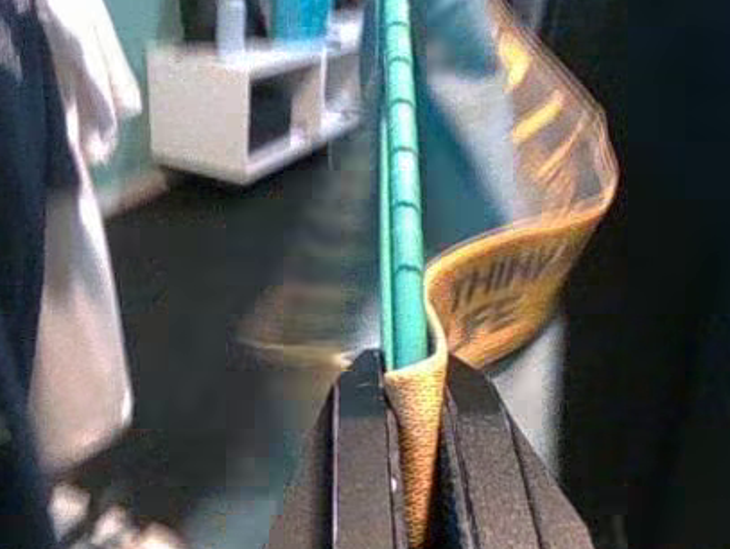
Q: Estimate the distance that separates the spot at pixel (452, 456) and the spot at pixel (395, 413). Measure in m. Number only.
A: 0.008
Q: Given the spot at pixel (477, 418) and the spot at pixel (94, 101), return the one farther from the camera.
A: spot at pixel (94, 101)
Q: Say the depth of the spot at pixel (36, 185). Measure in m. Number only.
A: 0.566
